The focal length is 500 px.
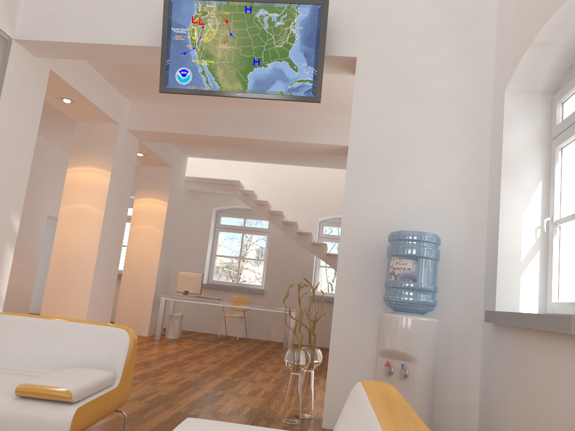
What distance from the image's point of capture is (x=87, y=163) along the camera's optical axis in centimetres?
674

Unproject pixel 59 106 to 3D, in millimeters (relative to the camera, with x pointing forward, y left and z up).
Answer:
(6320, 2890, 1386)

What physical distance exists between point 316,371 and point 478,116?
4.06 metres

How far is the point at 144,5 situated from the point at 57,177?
6.54 meters

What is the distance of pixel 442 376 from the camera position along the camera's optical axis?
371 cm

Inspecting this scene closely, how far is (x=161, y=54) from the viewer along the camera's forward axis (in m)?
4.24

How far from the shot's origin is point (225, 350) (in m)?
7.78

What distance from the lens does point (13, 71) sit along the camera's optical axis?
463 centimetres

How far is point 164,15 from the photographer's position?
420 cm

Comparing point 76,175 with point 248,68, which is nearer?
point 248,68

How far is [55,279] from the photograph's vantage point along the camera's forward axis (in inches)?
256

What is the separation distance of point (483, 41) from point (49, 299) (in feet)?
19.2

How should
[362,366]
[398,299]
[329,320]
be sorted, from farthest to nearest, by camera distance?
[329,320] > [362,366] > [398,299]

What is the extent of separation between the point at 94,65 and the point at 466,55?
13.9 feet

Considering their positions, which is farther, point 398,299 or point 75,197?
point 75,197

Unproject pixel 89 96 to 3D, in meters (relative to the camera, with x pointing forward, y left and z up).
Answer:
(5.96, 2.38, 1.43)

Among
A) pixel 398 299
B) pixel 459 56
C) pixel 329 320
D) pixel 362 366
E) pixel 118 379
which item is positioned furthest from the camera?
pixel 329 320

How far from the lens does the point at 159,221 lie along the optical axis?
8.83 m

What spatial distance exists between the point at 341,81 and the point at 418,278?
9.70ft

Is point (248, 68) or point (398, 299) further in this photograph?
point (248, 68)

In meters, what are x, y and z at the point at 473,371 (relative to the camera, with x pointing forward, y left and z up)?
(3.69, -1.38, -1.16)

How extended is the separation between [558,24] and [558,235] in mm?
1363

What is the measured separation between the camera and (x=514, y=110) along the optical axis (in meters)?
3.68
